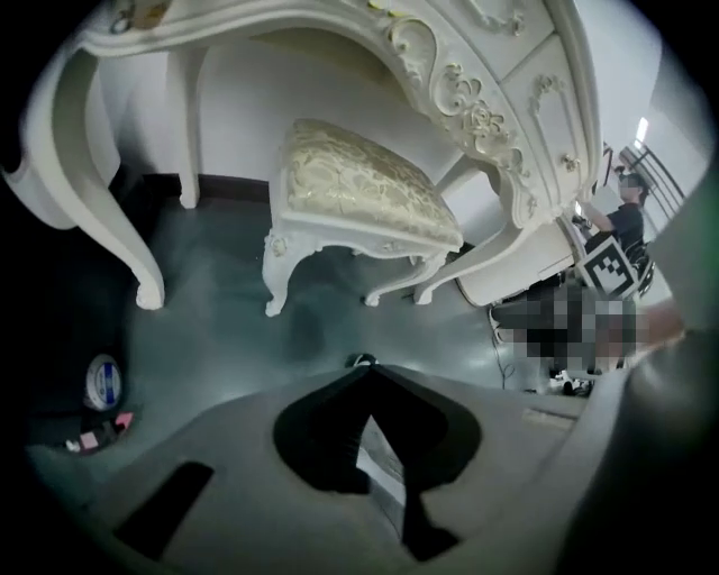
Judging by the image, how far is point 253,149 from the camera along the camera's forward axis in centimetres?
39.8

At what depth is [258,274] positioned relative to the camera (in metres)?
0.478

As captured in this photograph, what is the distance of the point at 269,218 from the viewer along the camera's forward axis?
57.1cm

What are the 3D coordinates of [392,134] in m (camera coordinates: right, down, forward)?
(0.097, -0.510, 0.449)

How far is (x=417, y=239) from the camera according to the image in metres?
0.255

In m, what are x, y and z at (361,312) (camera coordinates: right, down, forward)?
(-0.008, 0.093, 0.613)

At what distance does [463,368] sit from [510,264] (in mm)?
652

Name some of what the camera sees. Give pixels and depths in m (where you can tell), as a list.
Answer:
- cream upholstered stool (361,190): 0.173 m
- white dressing table (478,106)
- tape roll (101,382)

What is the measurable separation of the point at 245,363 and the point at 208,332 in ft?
0.419

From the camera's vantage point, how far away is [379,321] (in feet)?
2.093

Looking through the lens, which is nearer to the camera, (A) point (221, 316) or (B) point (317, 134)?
(B) point (317, 134)

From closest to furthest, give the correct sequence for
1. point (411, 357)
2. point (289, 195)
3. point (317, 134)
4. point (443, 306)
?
point (289, 195) < point (317, 134) < point (411, 357) < point (443, 306)

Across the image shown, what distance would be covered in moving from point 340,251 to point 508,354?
61.86 inches

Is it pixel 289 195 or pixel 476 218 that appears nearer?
pixel 289 195

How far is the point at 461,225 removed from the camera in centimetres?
99.1

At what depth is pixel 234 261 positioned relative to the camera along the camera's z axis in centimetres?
45.0

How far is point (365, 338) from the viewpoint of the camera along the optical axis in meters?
0.580

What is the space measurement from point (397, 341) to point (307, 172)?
0.624 meters
